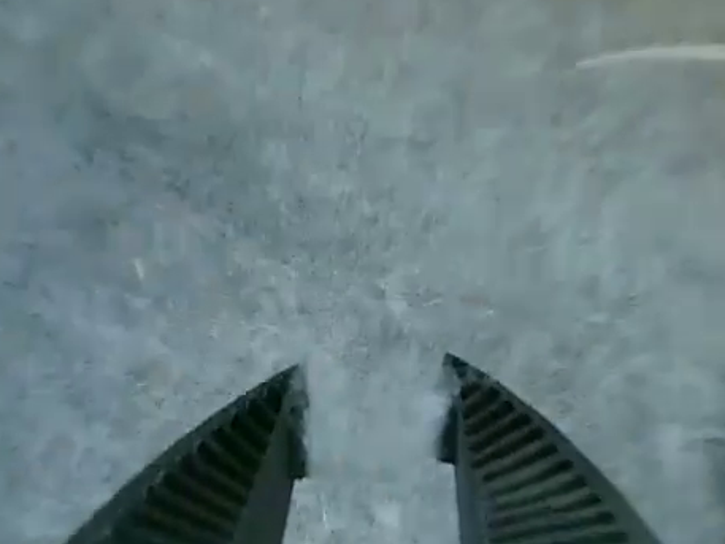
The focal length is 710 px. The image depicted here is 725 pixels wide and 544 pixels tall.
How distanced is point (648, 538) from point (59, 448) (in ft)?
0.620

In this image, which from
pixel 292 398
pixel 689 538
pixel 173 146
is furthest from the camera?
pixel 173 146

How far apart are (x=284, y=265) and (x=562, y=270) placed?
9.4 cm

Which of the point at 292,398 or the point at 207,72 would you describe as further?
the point at 207,72

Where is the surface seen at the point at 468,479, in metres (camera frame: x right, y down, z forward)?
(0.016, 0.031, 0.108)

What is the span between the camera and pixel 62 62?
0.865ft

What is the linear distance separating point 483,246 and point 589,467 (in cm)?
14.8

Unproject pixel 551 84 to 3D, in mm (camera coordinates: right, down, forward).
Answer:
(69, -69, 266)

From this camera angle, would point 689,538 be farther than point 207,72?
No

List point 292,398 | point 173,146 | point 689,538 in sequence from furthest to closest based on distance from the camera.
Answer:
point 173,146 → point 689,538 → point 292,398

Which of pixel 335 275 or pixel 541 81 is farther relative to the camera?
pixel 541 81

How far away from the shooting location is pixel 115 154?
25.4cm

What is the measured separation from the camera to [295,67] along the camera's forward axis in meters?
0.266

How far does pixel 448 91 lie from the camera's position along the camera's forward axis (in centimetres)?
26.5

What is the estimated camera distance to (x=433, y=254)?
24.6cm

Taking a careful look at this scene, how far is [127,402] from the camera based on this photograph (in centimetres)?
22.9

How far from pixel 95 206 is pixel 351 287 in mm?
93

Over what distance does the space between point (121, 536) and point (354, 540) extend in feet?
0.466

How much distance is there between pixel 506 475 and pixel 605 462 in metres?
0.138

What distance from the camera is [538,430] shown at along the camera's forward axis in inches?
4.54

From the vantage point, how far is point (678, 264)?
0.813 feet

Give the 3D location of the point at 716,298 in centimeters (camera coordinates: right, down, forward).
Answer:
(11.9, 0.9, 24.4)

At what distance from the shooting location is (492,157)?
10.13 inches
